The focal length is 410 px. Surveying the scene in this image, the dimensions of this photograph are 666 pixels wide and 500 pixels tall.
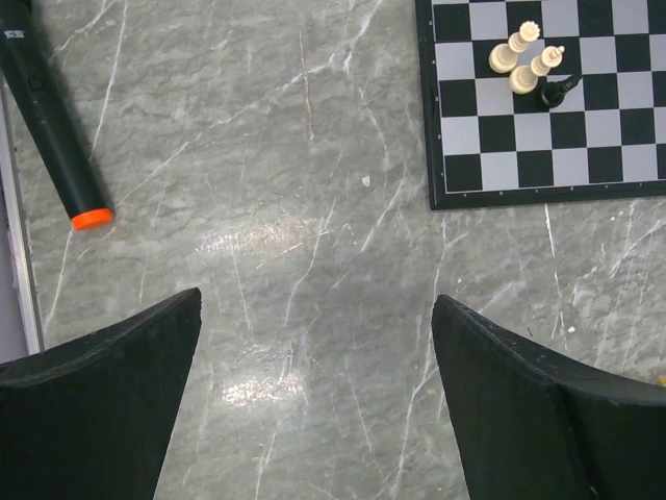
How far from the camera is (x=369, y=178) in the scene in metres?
0.400

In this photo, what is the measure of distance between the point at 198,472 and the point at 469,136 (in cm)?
41.4

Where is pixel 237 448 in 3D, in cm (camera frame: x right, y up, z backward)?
(-9.1, -19.0, -39.3)

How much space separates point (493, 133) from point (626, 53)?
0.157 meters

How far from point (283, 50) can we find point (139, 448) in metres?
0.382

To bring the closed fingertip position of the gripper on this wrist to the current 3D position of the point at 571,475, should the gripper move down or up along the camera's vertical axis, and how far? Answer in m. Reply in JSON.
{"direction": "down", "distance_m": 0.018}

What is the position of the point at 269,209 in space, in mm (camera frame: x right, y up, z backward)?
(-60, 41, -394)

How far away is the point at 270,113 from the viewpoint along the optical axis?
15.51 inches

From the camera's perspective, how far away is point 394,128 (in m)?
0.401

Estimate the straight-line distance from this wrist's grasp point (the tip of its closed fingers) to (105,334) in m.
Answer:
0.071

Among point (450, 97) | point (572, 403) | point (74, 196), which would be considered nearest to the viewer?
point (572, 403)

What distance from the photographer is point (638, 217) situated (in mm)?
416

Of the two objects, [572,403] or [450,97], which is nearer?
[572,403]

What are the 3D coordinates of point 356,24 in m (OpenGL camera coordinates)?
(0.024, 0.225, -0.399)

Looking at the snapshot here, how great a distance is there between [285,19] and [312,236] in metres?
0.214

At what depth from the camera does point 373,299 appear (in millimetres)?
400

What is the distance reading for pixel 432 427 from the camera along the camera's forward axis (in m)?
0.404

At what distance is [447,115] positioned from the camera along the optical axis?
0.383 metres

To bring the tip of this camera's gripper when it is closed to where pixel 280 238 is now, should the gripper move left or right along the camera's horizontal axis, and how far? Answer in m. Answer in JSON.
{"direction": "left", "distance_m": 0.044}

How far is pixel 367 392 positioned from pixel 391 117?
272mm

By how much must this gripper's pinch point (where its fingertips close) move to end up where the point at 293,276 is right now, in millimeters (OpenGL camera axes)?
(-30, -5, -246)

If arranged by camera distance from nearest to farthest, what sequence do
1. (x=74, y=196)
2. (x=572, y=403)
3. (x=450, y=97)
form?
(x=572, y=403) → (x=74, y=196) → (x=450, y=97)

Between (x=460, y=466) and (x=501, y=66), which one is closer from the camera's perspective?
(x=501, y=66)

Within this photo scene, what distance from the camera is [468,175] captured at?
15.15 inches

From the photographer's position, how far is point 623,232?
415 mm

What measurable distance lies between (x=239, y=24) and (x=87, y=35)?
0.144 meters
